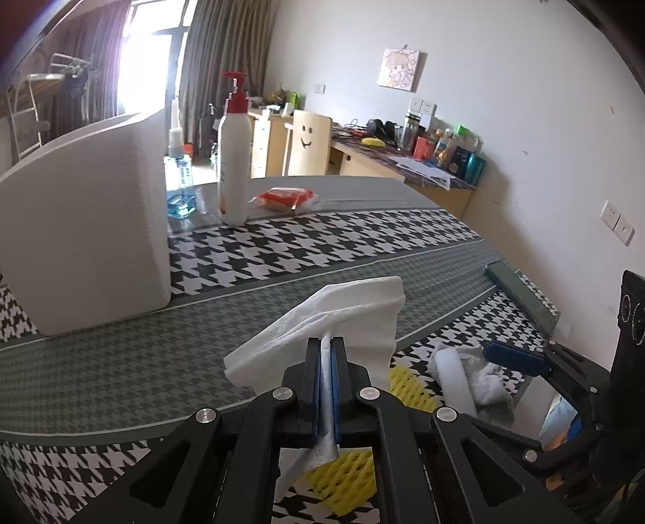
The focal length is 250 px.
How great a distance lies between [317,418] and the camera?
0.234ft

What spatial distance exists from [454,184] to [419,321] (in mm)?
817

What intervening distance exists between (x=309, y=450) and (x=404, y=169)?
33.48 inches

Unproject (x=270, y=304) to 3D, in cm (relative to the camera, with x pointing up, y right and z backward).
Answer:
(-2.2, -4.9, -22.3)

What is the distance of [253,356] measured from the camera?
120 millimetres

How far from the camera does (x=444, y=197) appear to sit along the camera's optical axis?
0.827m

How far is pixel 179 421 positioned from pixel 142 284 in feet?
0.362

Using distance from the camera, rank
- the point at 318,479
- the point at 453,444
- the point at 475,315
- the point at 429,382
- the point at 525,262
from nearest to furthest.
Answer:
the point at 453,444 → the point at 318,479 → the point at 429,382 → the point at 475,315 → the point at 525,262

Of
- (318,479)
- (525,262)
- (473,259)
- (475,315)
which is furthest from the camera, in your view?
(525,262)

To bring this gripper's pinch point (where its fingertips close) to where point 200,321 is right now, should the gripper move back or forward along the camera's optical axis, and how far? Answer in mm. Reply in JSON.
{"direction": "forward", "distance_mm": 62}

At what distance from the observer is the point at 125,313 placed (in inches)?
6.58

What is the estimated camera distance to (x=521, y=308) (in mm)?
287

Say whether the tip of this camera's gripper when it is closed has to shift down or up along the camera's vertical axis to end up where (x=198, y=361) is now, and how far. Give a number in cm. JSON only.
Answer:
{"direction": "down", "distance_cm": 2.7}

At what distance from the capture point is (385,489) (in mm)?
43

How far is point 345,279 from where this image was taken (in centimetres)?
26.9

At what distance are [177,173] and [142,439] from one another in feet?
0.992

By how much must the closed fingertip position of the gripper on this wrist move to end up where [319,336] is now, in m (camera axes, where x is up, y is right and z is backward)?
(0.008, -0.002, 0.011)

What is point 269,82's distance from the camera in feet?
8.077

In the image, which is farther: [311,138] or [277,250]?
[311,138]

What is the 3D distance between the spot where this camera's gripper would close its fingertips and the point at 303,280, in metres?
0.131

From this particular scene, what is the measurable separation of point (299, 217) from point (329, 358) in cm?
27.5

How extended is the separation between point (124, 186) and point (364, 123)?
1745 mm

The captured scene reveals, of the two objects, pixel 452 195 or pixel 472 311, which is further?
pixel 452 195

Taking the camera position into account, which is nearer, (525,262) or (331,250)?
(331,250)

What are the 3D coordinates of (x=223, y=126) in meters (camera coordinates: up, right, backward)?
(0.178, -0.116, -0.229)

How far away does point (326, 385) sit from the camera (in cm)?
10.2

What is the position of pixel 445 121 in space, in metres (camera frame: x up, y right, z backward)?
(0.833, 0.631, -0.984)
